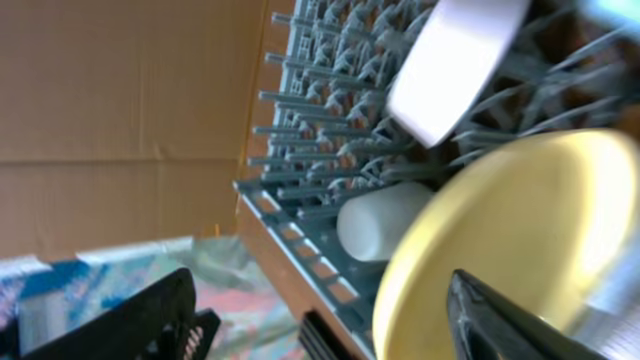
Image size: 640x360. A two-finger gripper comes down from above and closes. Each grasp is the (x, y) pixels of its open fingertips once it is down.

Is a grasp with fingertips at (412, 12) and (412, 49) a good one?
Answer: No

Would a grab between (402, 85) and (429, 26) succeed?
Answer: No

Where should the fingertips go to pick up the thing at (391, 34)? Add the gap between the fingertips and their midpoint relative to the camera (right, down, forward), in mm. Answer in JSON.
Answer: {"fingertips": [[388, 13], [392, 62]], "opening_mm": 54, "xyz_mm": [82, -157, 359]}

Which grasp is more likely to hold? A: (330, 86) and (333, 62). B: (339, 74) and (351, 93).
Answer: A

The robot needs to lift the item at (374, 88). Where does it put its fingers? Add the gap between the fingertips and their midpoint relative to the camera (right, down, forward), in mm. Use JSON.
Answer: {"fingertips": [[347, 96], [350, 72]], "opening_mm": 28, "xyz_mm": [38, -114, 393]}

